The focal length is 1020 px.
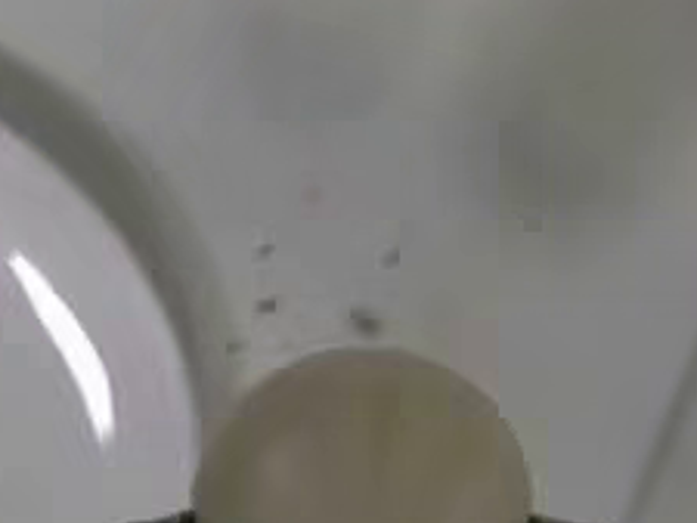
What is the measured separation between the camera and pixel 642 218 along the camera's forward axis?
48.5 cm

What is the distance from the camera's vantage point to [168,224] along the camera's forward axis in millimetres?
425

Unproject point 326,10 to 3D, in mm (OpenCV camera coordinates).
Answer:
(-10, -106, 435)

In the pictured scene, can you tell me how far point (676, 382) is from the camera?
19.30 inches

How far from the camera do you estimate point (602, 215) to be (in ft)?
1.572

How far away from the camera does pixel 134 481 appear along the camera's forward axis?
423 mm

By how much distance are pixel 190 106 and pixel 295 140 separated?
0.047 m

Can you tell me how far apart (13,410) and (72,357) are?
0.032 metres

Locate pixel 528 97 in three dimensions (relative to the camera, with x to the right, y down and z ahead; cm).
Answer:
(8.0, -7.4, 46.4)

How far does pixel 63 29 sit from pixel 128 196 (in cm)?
7.1

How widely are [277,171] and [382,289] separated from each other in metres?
0.070

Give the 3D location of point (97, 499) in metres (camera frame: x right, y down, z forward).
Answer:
(-0.106, 0.100, 0.419)

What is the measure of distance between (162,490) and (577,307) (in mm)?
208

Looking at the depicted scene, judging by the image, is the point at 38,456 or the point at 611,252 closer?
the point at 38,456

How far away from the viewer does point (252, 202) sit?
0.434 m

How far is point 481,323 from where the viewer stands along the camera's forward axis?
46.8cm

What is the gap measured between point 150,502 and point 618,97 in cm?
27.9

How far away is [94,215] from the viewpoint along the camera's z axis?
41.5 cm

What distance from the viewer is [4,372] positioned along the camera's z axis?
0.402 metres
